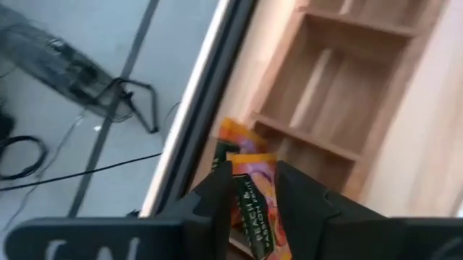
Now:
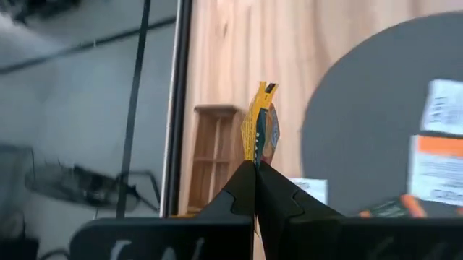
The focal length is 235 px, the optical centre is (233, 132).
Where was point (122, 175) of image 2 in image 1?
[121, 79]
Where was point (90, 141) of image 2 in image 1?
[93, 31]
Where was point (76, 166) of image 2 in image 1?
[66, 44]
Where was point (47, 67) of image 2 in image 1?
out of view
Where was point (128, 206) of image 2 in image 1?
[119, 113]
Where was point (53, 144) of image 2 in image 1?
[50, 20]
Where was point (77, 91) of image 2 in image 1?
out of view
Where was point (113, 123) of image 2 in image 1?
[124, 17]
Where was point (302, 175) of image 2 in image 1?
out of view
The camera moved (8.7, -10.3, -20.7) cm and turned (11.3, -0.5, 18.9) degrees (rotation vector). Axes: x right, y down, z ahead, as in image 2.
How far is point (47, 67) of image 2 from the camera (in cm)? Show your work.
Match in image 1: out of view, so can't triangulate
Depth ≈ 227.7 cm
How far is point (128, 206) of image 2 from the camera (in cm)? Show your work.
Match in image 1: (119, 113)
Lens distortion: small
With the camera's turn undone = (119, 113) rotated by (-11.3, 0.5, -18.9) degrees = (127, 197)
Disparity in y = 197 - 206 = -9 px, too small to triangulate
Depth ≈ 133.8 cm
